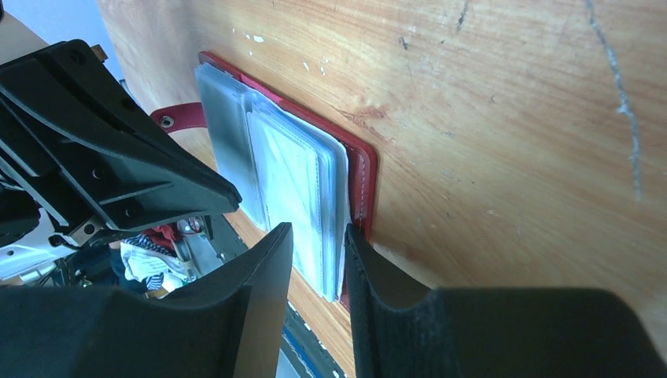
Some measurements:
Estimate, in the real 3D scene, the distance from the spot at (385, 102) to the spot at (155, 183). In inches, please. Straight line: 5.6 inches.
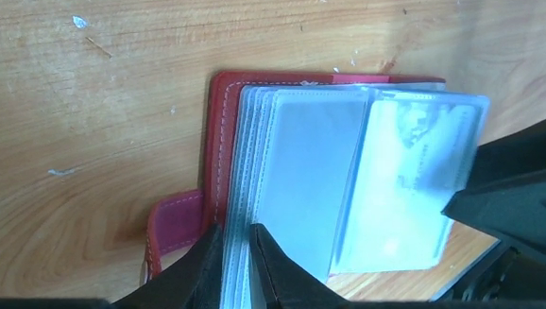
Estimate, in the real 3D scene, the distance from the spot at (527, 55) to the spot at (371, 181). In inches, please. Straight line: 8.6 inches.
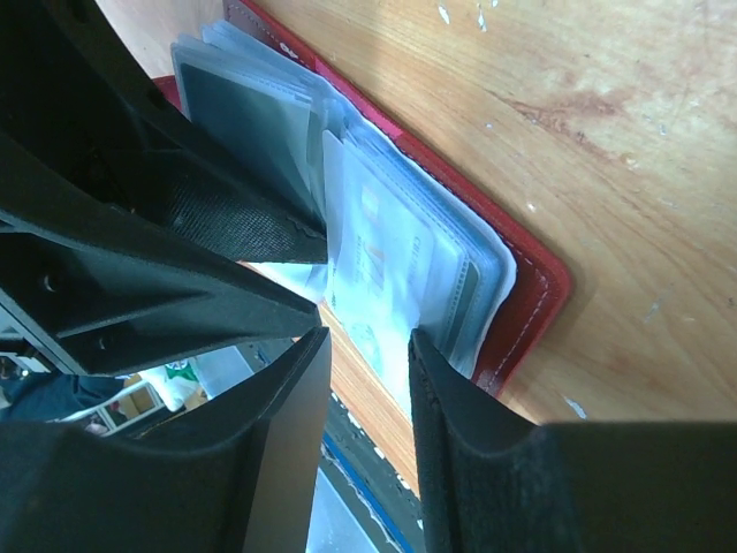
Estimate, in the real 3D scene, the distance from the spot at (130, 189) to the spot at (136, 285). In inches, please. Straight line: 1.7 inches.
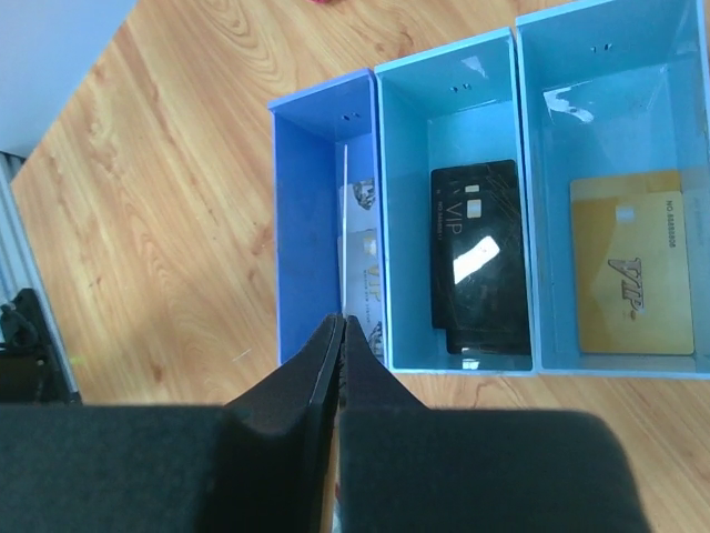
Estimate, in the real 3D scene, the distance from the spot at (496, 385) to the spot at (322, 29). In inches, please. Straight line: 11.8 inches.
